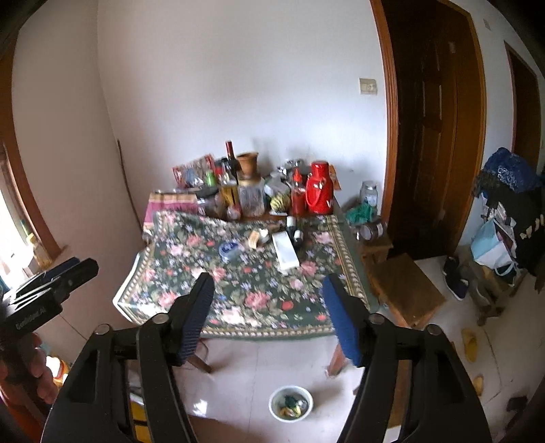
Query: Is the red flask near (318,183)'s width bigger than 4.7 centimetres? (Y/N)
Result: Y
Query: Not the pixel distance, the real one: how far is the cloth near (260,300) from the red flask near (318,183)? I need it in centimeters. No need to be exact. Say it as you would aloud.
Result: forty-three centimetres
